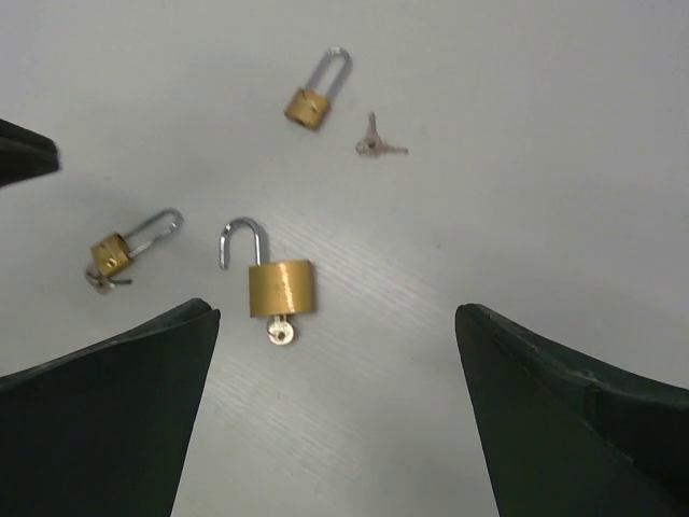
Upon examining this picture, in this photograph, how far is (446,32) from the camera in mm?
349

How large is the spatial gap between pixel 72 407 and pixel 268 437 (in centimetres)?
26.4

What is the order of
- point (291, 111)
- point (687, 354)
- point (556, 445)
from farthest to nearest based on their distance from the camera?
point (291, 111), point (687, 354), point (556, 445)

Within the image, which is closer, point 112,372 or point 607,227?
point 112,372

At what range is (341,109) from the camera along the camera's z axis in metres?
0.352

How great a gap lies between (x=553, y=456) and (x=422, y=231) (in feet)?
0.810

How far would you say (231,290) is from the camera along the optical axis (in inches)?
13.27

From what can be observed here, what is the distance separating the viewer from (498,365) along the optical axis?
0.109m

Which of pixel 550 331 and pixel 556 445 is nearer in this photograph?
pixel 556 445

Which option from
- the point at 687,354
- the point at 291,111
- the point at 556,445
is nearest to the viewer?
the point at 556,445

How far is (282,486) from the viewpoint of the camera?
0.991 feet

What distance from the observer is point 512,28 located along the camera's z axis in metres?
0.340

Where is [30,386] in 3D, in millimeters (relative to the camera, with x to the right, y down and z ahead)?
(-52, 22, 70)

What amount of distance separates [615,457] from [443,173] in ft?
0.924

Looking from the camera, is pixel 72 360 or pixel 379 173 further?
pixel 379 173

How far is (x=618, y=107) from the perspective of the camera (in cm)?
31.4

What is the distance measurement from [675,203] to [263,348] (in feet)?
1.037

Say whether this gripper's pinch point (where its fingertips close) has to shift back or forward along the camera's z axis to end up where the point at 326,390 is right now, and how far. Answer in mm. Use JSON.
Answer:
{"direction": "forward", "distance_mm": 160}

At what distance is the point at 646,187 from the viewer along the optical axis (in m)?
0.299

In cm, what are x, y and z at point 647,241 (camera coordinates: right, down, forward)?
(21.4, -0.9, 29.2)

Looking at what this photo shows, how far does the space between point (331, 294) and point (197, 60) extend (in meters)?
0.251

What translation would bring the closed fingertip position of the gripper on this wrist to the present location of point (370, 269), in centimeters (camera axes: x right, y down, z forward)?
(2.5, -0.8, 17.2)

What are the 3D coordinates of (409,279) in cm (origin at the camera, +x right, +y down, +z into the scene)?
(5.1, 1.8, 31.5)

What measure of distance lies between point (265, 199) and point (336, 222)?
63 millimetres

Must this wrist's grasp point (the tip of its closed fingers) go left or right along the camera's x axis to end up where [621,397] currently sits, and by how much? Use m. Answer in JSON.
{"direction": "right", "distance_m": 0.044}

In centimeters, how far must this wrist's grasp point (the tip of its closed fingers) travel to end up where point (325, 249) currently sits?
18.3

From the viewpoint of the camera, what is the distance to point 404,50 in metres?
0.353
